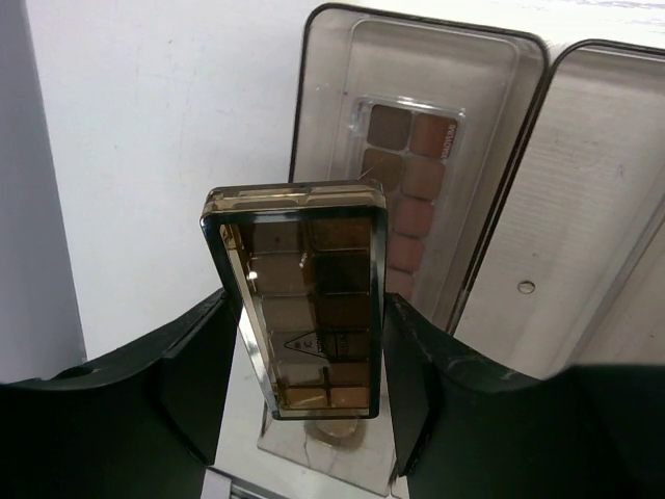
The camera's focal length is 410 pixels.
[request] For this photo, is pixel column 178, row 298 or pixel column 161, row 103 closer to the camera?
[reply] pixel column 161, row 103
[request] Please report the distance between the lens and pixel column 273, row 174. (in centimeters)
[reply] 23.1 centimetres
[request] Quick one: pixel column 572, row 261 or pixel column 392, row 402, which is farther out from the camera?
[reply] pixel column 572, row 261
